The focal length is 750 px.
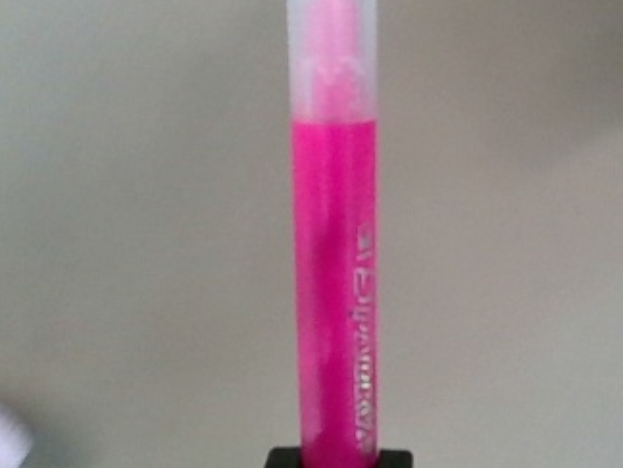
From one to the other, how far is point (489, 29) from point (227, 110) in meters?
0.10

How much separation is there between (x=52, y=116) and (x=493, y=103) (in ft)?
0.56

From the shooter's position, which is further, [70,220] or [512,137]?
[70,220]

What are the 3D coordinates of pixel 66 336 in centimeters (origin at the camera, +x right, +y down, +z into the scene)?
(-12.5, 5.2, 39.8)

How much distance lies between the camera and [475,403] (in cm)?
38.3

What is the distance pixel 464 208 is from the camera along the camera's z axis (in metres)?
0.30

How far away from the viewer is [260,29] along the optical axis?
263mm

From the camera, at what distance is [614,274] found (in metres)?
0.31

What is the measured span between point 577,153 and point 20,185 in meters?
0.23

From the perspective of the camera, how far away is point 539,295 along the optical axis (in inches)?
12.76

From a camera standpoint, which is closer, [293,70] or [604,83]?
[293,70]

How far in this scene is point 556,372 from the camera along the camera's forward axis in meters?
0.36

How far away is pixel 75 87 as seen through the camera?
0.29 m

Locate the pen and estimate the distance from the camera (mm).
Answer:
(333, 260), 131 mm

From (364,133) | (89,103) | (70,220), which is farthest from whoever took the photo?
(70,220)

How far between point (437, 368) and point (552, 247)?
0.316 ft

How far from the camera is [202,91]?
0.933 feet

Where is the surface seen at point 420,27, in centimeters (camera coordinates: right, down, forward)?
(3.7, -7.1, 25.2)
